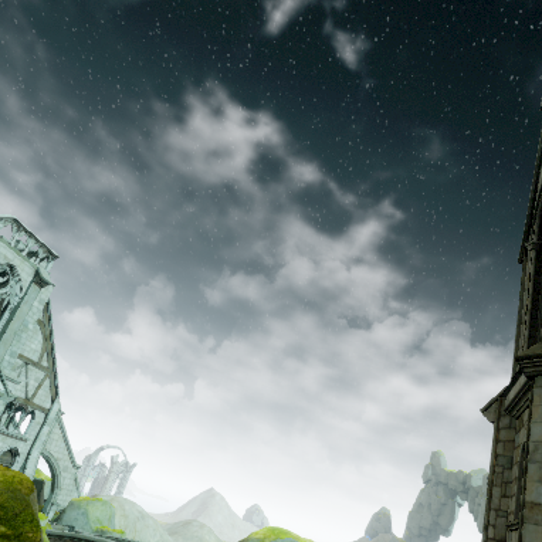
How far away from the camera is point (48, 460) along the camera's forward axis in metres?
30.1

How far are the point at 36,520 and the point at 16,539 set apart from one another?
0.82 metres

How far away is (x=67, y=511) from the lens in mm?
26121

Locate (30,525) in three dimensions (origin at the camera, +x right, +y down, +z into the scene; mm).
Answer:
(-4929, 5249, 8641)

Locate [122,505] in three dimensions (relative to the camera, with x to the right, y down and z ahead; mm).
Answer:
(-20062, 31995, 57383)

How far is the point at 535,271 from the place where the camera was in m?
14.5

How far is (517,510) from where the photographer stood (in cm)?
1031

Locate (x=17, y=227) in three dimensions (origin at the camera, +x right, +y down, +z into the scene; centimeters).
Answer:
(-1267, -192, 2338)

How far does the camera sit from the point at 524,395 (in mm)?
11243

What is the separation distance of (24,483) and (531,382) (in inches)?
459

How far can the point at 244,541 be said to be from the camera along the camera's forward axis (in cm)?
2579

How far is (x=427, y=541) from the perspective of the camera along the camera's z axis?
2782 inches

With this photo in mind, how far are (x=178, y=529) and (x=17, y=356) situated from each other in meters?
51.7

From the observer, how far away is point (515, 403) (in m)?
11.9

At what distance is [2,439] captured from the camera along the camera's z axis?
1048 inches
